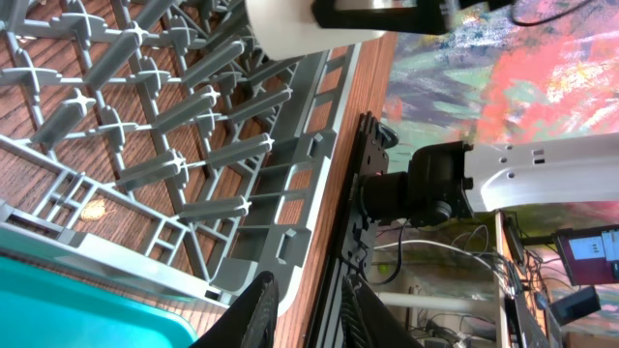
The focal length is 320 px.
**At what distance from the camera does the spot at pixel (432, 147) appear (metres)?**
around 0.372 m

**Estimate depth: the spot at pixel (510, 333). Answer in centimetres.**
around 99.2 cm

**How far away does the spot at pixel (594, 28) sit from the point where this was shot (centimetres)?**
around 69.2 cm

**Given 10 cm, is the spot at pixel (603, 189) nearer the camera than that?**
no

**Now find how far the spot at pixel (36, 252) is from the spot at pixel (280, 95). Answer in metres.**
around 0.188 m

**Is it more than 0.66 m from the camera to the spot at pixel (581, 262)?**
yes

